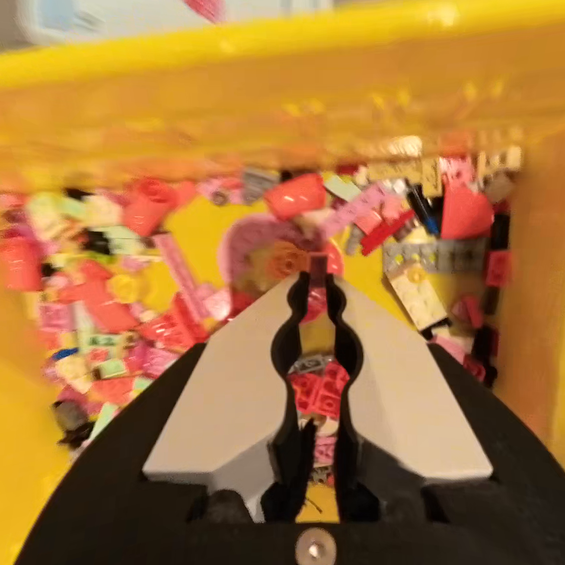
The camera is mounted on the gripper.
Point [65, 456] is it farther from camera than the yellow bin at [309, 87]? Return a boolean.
True
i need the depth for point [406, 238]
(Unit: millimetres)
169 mm.
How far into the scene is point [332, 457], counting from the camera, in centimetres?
19.0 cm.
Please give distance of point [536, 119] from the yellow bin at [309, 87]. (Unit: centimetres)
7.9 cm.
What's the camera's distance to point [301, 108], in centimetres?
10.1 cm.
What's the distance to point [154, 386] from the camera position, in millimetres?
84 mm.
